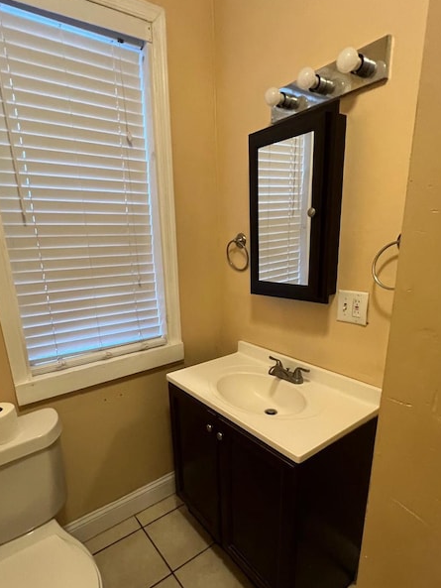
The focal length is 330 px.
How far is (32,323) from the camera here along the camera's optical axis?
130 centimetres

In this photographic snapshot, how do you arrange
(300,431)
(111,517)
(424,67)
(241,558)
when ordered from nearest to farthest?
(424,67) < (300,431) < (241,558) < (111,517)

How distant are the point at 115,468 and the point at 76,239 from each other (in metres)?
1.11

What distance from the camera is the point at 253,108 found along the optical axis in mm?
1575

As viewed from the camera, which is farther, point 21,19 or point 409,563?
point 21,19

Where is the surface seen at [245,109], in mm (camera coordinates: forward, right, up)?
(1610, 98, 790)

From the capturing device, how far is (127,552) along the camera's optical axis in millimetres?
1397

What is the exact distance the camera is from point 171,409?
149 cm

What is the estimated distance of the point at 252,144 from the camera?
1519 millimetres

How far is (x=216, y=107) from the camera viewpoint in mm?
1752

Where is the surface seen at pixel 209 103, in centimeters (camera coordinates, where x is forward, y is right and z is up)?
(174, -6, 88)

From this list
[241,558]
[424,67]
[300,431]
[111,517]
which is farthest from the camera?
[111,517]

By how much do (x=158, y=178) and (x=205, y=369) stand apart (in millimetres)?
886

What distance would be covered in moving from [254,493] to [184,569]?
0.62 meters

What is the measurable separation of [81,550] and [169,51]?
78.2 inches

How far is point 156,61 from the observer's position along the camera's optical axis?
4.95ft

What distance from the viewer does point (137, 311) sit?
1.59 metres

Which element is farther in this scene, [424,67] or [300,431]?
[300,431]

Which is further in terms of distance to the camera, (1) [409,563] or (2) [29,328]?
(2) [29,328]

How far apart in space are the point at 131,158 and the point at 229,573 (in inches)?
73.1

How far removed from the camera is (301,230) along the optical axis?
1363 mm

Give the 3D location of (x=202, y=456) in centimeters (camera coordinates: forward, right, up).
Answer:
(136, -8, -71)

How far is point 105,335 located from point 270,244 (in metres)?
0.85
